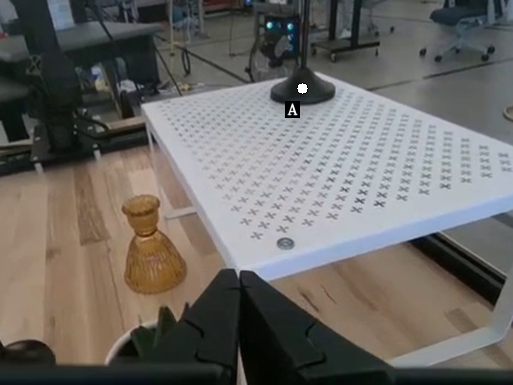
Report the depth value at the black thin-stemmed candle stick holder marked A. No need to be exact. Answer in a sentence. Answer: The camera is separated from the black thin-stemmed candle stick holder marked A by 40 cm.
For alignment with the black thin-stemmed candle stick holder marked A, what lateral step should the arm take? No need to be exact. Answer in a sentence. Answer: The side-to-side move that centers the gripper on the black thin-stemmed candle stick holder marked A is 9 cm right.
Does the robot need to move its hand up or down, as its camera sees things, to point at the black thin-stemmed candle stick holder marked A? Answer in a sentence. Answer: Judging by the wrist camera, the tool tip reaches alignment with the black thin-stemmed candle stick holder marked A by moving up.
